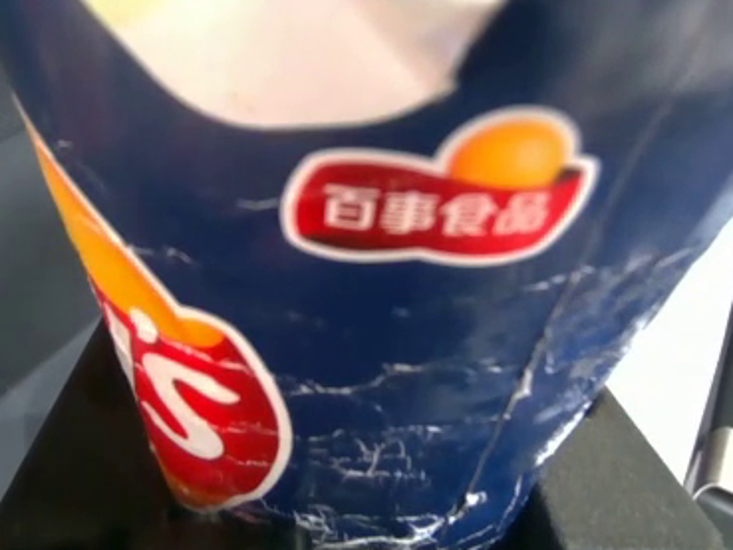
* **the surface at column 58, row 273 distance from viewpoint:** 319 millimetres.
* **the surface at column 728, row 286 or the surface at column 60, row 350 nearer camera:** The surface at column 60, row 350.
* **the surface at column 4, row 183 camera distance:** 352 millimetres.
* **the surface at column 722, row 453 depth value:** 426 millimetres.
